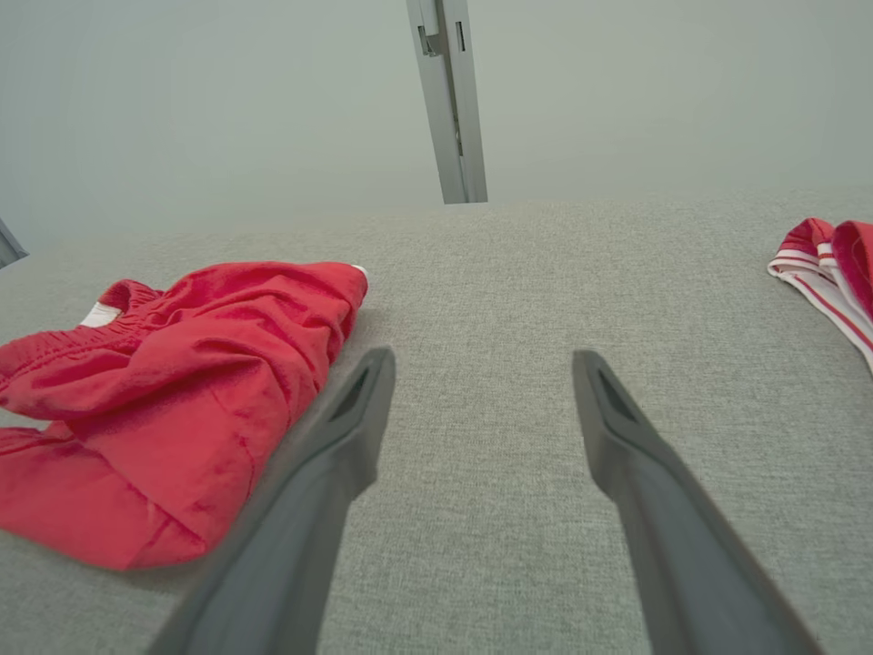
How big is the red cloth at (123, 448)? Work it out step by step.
Physical span ≈ 15.1 cm
Endpoints: (80, 558), (193, 273)
Span in pixels = √((193 - 80)² + (558 - 273)²) = 307 px
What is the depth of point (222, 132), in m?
0.742
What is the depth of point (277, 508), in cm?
6.8
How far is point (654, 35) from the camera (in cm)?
57.5
